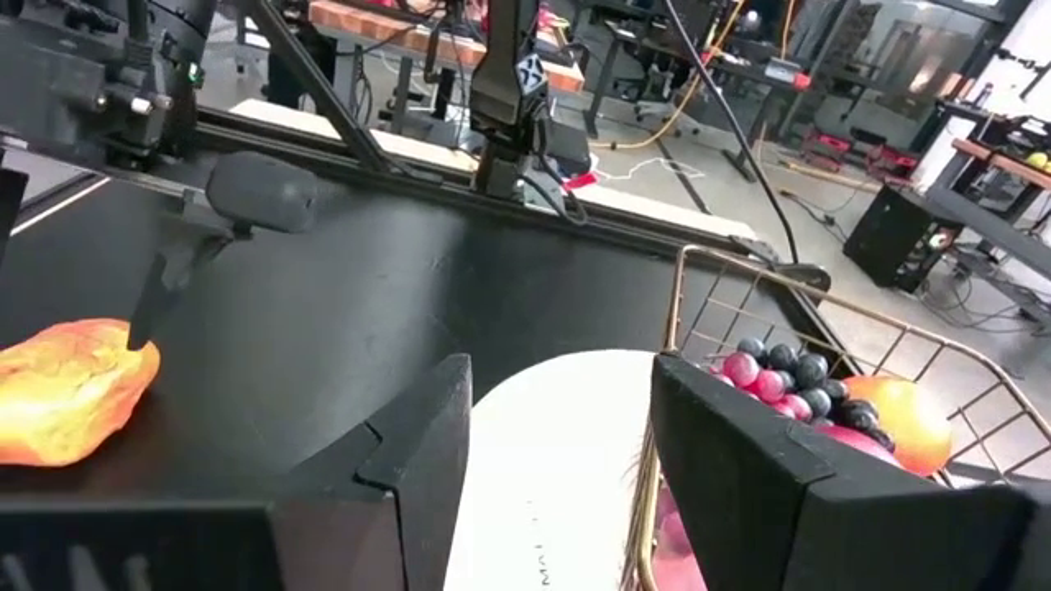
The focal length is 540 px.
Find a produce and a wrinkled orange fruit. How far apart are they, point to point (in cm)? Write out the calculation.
Produce: pixel (913, 424), depth ≈ 31.7 cm
Wrinkled orange fruit: pixel (74, 378), depth ≈ 25.4 cm
Offset in the image plane ≈ 45.0 cm
Depth offset = 31.7 − 25.4 = 6.3 cm
Total distance = √(offset in the image plane² + depth offset²) = √(45.0² + 6.3²) = 45.4 cm
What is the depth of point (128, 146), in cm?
24.0
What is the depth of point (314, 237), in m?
0.49
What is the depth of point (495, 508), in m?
0.31
